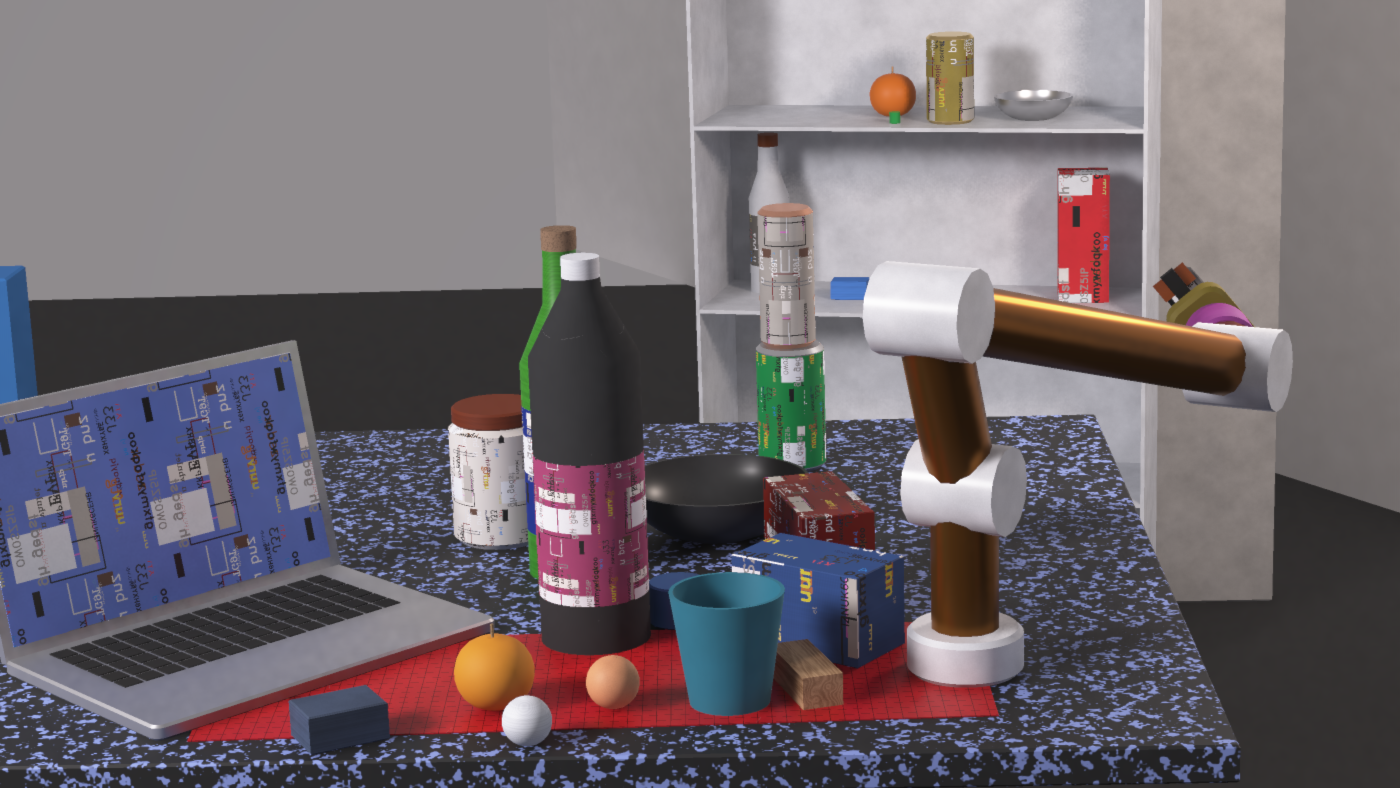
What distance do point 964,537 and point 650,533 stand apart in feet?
1.59

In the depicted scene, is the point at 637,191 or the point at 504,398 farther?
the point at 637,191

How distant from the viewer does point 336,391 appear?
5.63 metres

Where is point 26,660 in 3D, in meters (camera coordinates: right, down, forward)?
(-0.530, 0.210, 2.098)

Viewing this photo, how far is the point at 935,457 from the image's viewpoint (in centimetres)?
196.8

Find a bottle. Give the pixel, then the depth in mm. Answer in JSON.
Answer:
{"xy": [588, 471], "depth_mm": 2063}

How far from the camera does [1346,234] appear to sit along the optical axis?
456.7cm

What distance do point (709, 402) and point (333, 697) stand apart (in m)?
1.98

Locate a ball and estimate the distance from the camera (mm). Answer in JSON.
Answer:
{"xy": [612, 682], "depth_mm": 1963}

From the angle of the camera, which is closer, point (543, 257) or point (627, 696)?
point (627, 696)

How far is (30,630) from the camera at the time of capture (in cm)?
211.3

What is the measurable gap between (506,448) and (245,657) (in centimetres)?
35.8

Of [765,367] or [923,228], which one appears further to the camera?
[923,228]

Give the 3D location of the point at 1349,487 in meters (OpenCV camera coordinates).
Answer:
(1.134, 0.163, 4.656)

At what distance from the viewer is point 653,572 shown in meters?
2.30

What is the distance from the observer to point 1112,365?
80.94 inches

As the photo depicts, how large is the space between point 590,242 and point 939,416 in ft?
16.63

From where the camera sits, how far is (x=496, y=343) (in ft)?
19.73

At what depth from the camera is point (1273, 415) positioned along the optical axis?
4058mm
